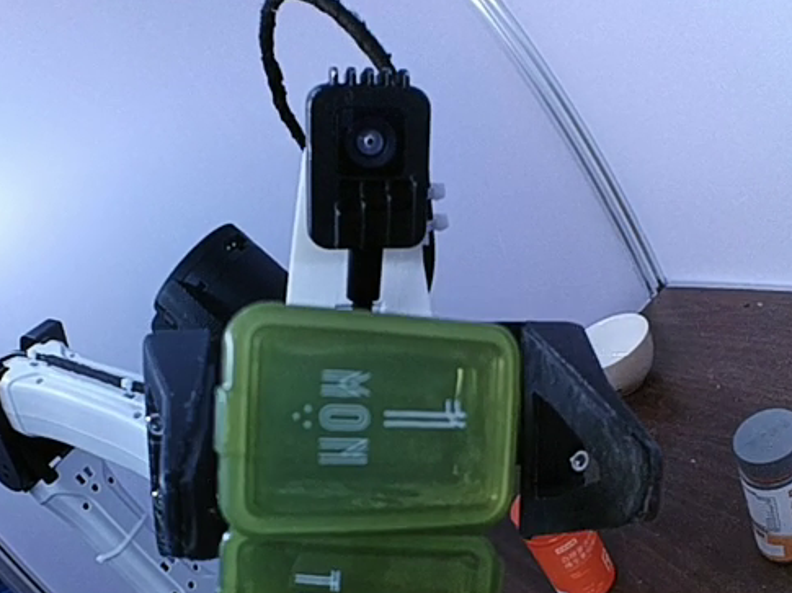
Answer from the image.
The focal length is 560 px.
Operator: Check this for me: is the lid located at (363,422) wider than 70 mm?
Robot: no
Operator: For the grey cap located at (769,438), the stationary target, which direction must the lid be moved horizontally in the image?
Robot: right
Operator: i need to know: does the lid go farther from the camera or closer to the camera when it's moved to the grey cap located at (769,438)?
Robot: farther
